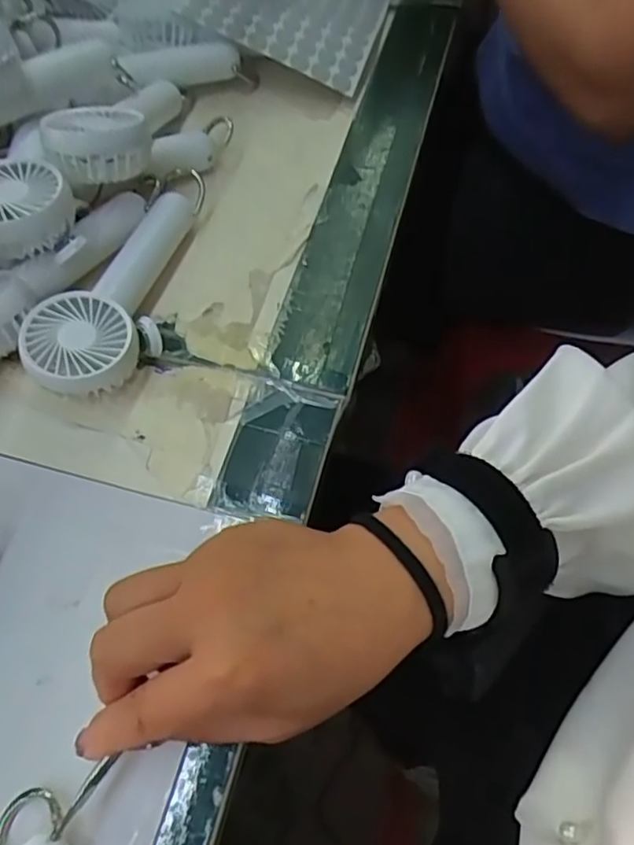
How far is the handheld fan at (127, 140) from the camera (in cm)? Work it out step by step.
Edges: (40, 140), (228, 140)
Physical size ~ 11.4 cm
Size in the image = 228 - 40 = 188 px
Focal length ~ 630 px
Distance from the camera = focal length * physical size / size in the image = 630 * 11.4 / 188 = 38.2 cm
